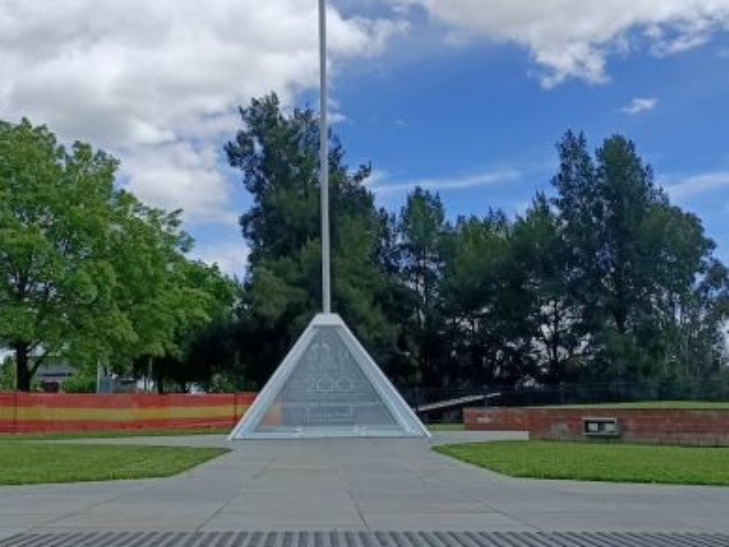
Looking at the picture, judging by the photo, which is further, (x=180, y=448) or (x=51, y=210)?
(x=51, y=210)

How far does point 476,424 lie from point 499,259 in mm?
20996

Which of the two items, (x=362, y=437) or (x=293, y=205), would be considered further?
(x=293, y=205)

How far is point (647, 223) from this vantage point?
44.0 metres

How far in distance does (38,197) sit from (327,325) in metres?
18.2

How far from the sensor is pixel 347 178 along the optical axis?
46.7 metres

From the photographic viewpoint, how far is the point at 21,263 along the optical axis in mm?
30859

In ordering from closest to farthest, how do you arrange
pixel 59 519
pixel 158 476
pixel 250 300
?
pixel 59 519
pixel 158 476
pixel 250 300

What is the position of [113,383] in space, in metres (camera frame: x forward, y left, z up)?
(51.54, 13.13, -5.69)

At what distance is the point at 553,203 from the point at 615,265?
14.0 feet

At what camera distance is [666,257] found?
44.4 metres

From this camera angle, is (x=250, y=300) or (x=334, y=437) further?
(x=250, y=300)

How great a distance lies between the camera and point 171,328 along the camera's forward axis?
3519 centimetres

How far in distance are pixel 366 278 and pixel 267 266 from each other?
447 centimetres

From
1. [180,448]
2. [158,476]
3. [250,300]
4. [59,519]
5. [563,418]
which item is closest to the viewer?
[59,519]

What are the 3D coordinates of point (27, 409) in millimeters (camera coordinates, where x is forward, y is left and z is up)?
(26492, 9065, -3628)

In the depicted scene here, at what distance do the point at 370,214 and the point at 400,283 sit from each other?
372 cm

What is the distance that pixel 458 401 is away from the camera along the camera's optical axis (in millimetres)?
38987

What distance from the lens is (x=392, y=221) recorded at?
48.8 m

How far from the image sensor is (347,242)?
4241 cm

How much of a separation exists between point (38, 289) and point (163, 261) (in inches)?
190

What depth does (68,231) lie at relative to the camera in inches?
1261

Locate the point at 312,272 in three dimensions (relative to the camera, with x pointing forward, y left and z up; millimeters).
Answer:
(40882, 2195, 62)
